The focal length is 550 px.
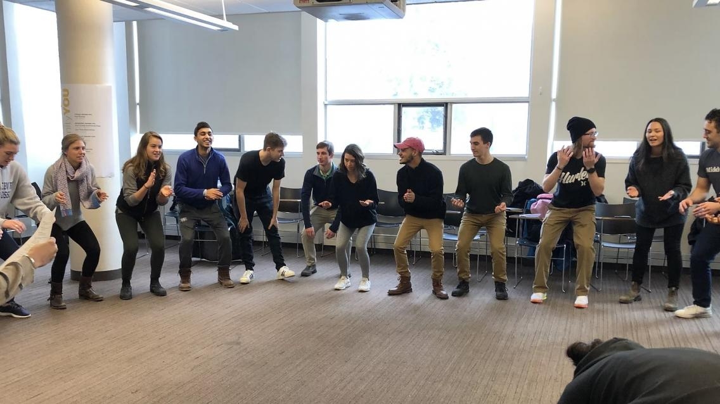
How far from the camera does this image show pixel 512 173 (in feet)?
22.2

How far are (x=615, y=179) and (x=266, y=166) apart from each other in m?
4.07

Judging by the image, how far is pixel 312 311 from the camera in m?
4.64

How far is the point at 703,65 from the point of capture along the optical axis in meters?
6.02

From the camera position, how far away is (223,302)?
4.91 metres

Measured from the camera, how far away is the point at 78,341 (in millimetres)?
3893

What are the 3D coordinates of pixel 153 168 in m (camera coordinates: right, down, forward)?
(-1.87, -0.30, 4.92)

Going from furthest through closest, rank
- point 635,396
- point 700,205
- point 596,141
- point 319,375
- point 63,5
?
point 596,141 > point 63,5 > point 700,205 > point 319,375 > point 635,396

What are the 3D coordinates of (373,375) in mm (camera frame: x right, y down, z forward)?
(84, 1063, 3344)

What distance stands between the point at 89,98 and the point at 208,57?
270 cm

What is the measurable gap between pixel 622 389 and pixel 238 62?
7229 mm

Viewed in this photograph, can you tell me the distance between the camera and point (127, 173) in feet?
15.8

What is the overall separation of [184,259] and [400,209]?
2.76m

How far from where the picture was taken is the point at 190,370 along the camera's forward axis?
3.39 meters

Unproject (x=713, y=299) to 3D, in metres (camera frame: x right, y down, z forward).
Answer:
(3.32, 0.91, 5.11)

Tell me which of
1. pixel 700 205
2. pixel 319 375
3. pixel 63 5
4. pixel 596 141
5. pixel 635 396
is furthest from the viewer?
pixel 596 141

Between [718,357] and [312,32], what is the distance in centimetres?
667

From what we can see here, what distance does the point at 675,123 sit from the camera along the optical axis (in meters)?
6.15

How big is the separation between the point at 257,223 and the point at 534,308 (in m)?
4.27

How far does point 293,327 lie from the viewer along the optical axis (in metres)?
4.22

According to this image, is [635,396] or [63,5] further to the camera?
[63,5]

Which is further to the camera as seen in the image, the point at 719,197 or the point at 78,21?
the point at 78,21

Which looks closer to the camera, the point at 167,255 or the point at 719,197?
the point at 719,197
